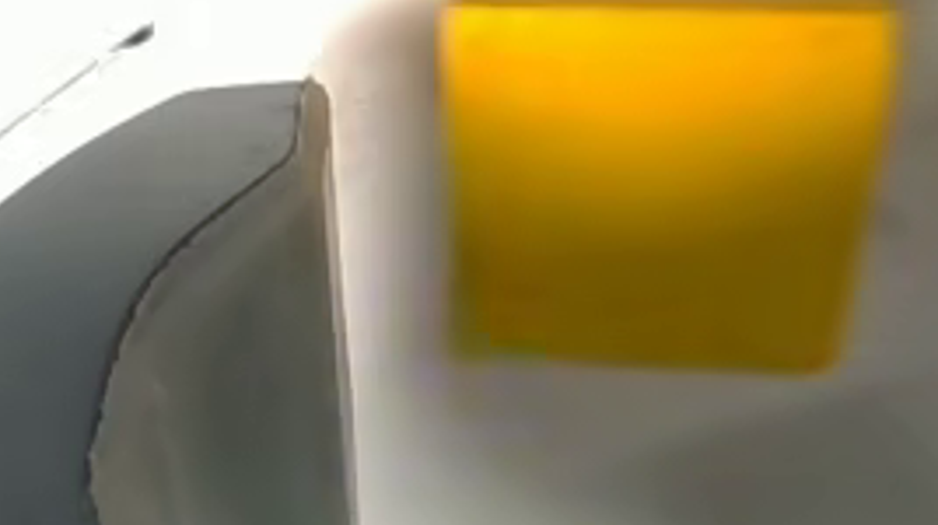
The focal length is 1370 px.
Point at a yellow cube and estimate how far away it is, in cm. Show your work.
Position in the image: (670, 124)
Edges: (442, 126), (890, 126)
Apparent span = 890 - 442 = 448 px
Real span ≈ 4.1 cm
Depth = focal length · real span / apparent span = 1370 · 4.1 / 448 = 12.5 cm
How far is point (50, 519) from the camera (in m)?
0.075
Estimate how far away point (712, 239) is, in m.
0.132
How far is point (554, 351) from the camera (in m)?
0.143
